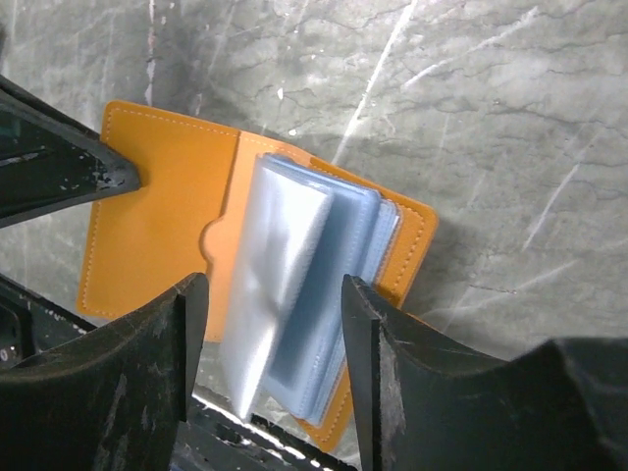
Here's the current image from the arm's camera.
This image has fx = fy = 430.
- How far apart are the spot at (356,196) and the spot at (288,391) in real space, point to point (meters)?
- approx 0.082 meters
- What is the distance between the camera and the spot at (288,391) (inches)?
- Around 6.7 inches.
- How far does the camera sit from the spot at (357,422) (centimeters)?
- About 11.7 centimeters from the camera.
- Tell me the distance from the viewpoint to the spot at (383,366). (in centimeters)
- 8.7 centimeters from the camera.
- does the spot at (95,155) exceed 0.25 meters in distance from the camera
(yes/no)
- no
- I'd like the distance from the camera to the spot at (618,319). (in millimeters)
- 139 millimeters or so.
